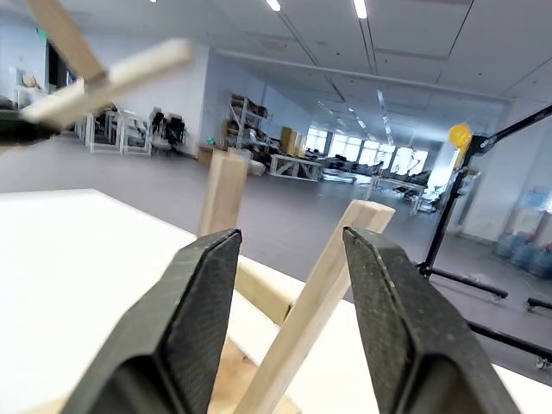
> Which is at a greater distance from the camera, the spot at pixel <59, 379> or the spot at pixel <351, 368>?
The spot at pixel <351, 368>
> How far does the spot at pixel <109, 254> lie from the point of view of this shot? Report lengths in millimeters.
484 mm
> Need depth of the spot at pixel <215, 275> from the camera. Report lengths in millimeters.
76 mm
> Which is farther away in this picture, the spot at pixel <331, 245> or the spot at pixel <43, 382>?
The spot at pixel <43, 382>
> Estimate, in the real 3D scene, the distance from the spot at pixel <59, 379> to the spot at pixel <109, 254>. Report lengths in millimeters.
275 mm
